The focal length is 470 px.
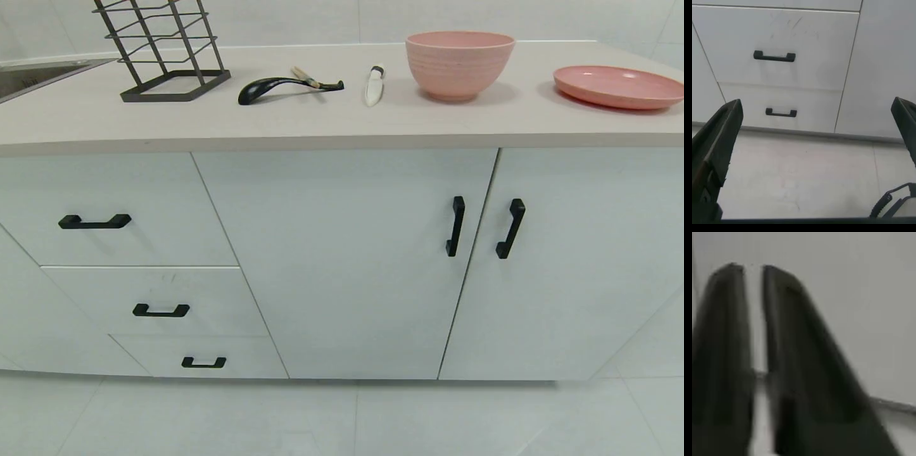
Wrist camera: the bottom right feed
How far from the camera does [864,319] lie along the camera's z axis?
2.134ft

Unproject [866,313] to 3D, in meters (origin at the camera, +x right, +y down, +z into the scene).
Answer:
(0.077, -0.041, 0.637)

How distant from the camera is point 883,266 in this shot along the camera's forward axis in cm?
55.8

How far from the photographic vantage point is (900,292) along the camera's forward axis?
590 mm

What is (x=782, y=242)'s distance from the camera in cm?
55.5

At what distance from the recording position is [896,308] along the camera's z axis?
0.618 m

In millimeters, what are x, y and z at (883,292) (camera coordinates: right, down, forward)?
(93, -65, 596)

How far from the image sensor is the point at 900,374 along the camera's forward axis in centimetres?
74.6

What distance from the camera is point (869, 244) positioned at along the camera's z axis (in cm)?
53.4

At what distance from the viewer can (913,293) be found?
590mm

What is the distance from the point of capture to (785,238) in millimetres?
548
